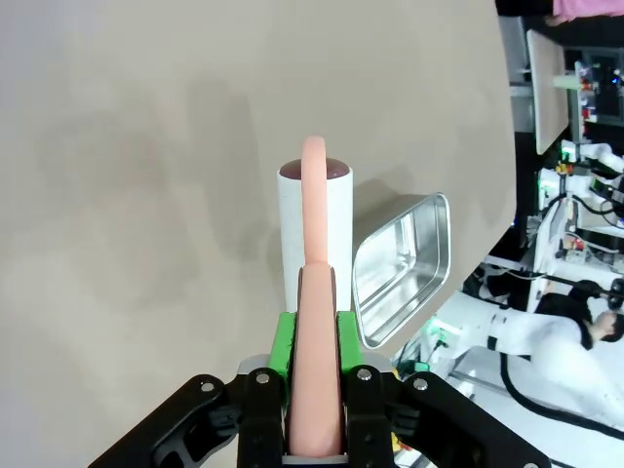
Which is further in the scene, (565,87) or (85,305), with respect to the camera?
(565,87)

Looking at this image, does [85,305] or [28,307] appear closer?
[28,307]

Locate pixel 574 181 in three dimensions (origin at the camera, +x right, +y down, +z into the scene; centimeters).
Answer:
(128.4, -28.1, 137.5)

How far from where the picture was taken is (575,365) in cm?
57.7

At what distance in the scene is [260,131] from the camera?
0.286m

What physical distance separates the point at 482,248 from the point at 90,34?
27.91 inches

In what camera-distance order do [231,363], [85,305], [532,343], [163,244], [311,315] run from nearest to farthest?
1. [311,315]
2. [85,305]
3. [163,244]
4. [231,363]
5. [532,343]

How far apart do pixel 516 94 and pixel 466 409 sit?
72.97 inches

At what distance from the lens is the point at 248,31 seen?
0.848 feet

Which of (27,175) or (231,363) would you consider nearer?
(27,175)

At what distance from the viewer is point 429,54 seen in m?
0.438

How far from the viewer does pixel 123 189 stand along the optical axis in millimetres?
219

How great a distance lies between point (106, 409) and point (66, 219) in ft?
0.495

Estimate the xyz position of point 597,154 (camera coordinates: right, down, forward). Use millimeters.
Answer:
(1836, -545, 1698)

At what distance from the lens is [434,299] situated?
0.550 metres

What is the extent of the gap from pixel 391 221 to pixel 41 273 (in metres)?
0.303

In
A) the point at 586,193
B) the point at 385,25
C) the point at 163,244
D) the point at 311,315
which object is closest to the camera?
the point at 311,315

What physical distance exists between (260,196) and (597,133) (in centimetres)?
412.9

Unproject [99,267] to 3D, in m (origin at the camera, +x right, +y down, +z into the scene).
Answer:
(-0.146, 0.020, 0.215)

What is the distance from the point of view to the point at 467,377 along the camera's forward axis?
1.051 meters

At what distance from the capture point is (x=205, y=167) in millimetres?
258

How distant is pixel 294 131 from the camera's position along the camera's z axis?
0.308 meters

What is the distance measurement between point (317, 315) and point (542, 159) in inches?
72.34
